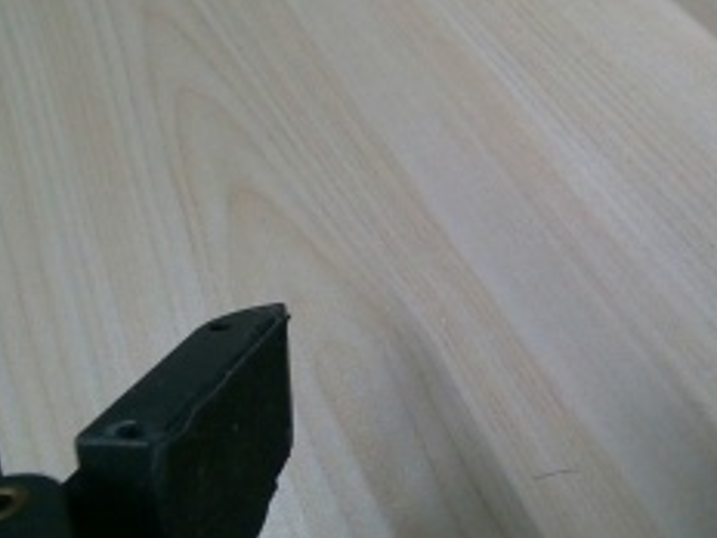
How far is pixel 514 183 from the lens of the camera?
15.1cm

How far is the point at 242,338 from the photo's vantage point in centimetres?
8.7

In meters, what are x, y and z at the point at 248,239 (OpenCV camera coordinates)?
(-0.025, -0.007, 0.167)

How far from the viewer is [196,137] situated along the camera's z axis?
0.626 feet

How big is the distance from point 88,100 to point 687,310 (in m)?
0.18

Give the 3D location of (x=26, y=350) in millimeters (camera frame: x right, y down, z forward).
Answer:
(-76, 19, 171)

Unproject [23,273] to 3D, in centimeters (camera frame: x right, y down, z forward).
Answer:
(-8.3, 0.1, 18.4)

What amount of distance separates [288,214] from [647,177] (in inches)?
3.31

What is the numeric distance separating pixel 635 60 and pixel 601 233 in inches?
2.00

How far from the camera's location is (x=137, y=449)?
65mm

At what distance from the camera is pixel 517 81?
16.6 centimetres

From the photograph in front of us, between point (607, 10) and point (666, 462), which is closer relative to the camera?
point (666, 462)

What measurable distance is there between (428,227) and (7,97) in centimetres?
14.6

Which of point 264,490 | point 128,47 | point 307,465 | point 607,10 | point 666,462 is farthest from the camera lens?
point 128,47

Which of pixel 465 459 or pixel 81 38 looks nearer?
pixel 465 459

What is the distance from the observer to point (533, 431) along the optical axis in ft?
0.40

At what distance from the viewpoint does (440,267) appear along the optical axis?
0.15 meters

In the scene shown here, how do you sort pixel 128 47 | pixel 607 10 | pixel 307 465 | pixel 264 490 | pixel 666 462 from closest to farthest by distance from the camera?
pixel 264 490 < pixel 666 462 < pixel 307 465 < pixel 607 10 < pixel 128 47

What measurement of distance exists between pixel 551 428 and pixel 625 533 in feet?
0.07

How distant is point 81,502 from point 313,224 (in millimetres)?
103

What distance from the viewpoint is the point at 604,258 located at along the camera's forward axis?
13.5 centimetres

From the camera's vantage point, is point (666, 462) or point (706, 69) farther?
point (706, 69)

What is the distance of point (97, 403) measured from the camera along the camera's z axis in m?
0.16
